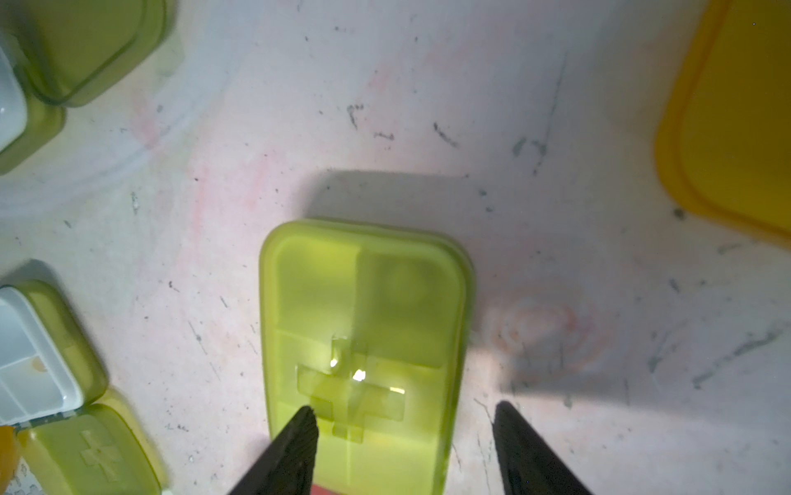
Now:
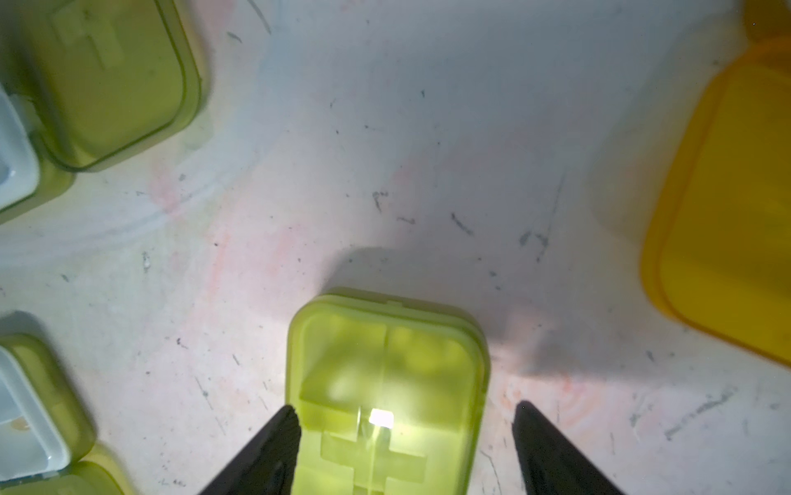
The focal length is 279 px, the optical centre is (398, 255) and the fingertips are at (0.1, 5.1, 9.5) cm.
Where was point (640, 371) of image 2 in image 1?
[661, 304]
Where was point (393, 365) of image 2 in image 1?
[366, 293]
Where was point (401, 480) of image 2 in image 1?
[379, 417]
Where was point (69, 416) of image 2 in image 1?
[81, 359]
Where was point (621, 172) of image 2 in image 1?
[637, 50]
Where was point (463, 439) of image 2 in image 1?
[446, 373]
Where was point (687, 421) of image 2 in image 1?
[721, 365]
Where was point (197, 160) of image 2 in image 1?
[171, 88]
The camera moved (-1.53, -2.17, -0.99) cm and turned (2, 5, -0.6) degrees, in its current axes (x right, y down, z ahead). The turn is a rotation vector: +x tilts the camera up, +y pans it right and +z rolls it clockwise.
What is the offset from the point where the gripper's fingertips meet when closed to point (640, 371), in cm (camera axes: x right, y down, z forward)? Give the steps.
Same point in image 1: (661, 304)
Lens distortion: small
Corrected for the turn = (661, 304) rotated by (-2, -5, 0.6) degrees = (619, 313)
Disparity in y = 313 - 371 = -58 px
Pixels from centre = 313 - 255 = 58 px
Depth = (focal length * move down - pixels from centre * move ahead) / disparity = (279 * (-2.17) - 58 * (-0.99)) / (-58) = (-605.43 - (-57.42)) / (-58) = -548.01 / (-58) = 9.4 cm
Right of the camera: about 8.2 cm
Down from the camera: about 3.7 cm
From the fingertips = (right, down, depth) - fingertips = (8.2, 3.7, 9.4) - (0.1, 5.1, 9.5) = (8.1, -1.4, -0.1) cm
Would closing now pinch that exact spot? no
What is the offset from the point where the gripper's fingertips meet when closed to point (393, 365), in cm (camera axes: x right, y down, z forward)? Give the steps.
Same point in image 1: (366, 293)
Lens distortion: small
Corrected for the turn = (366, 293) rotated by (-2, -5, 0.6) degrees = (340, 303)
Disparity in y = 303 - 365 = -62 px
Pixels from centre = 303 - 255 = 48 px
Depth = (focal length * move down - pixels from centre * move ahead) / disparity = (279 * (-2.17) - 48 * (-0.99)) / (-62) = (-605.43 - (-47.52)) / (-62) = -557.91 / (-62) = 9.0 cm
Right of the camera: about -0.2 cm
Down from the camera: about 3.3 cm
From the fingertips = (right, down, depth) - fingertips = (-0.2, 3.3, 9.0) - (0.1, 5.1, 9.5) = (-0.3, -1.8, -0.5) cm
Would closing now pinch that exact spot? maybe
